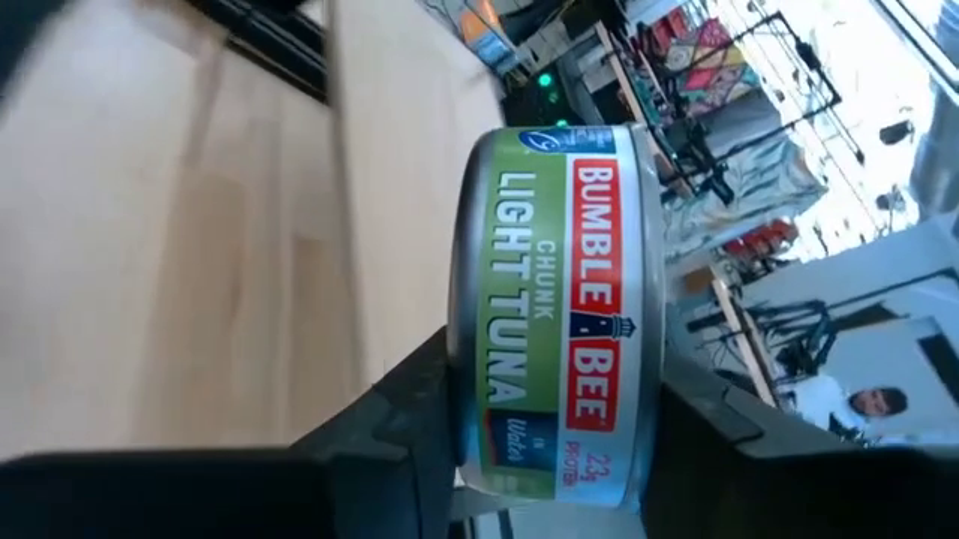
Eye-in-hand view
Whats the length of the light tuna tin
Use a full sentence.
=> End to end, the light tuna tin spans about 2.7 inches.
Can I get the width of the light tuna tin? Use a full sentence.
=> The physical width of the light tuna tin comes out to 1.4 inches.
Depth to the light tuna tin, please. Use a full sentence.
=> The camera sees the light tuna tin at a depth of 3.0 inches.
